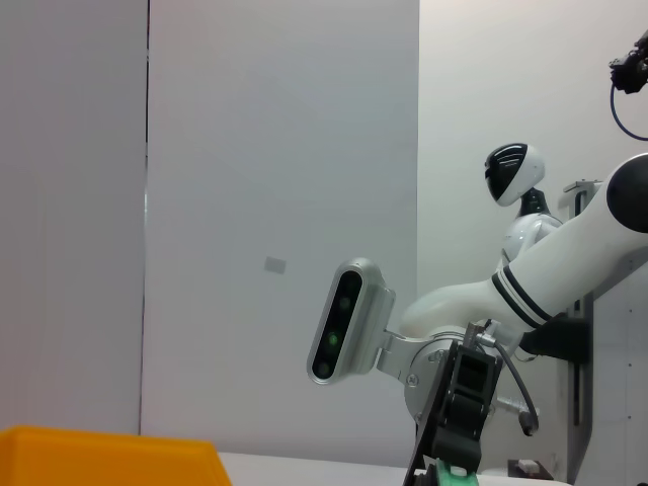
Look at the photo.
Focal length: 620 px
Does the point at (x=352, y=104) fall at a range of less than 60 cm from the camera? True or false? false
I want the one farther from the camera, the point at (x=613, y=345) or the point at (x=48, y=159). The point at (x=613, y=345) is further.
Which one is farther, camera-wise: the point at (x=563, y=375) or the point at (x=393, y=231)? Farther: the point at (x=563, y=375)
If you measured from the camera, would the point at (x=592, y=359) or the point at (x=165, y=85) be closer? The point at (x=165, y=85) is nearer the lens.
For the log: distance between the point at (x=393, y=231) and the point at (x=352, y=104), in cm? 19.0 cm
